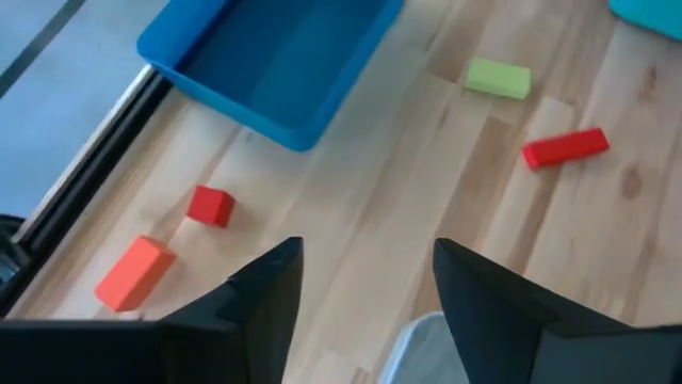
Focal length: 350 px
Turn the image a quarter turn anticlockwise: which of the red cube near 209,205 or the orange-red block near 134,271 is then nearer the left-hand edge?

The red cube.

From the camera's view, which way should the gripper move to reach the red cube near 209,205: right or left?

Left.

Which side of the red cube near 209,205 would you tap to send it away from the middle of the picture, left or right?

Right.

When a scanner sweeps this picture from top to bottom, does it reach the red cube near 209,205 later than the orange-red block near 134,271?

No.

A card covers exactly one half of the image, left or right. Which half must it be if the orange-red block near 134,271 is hidden?

Left.

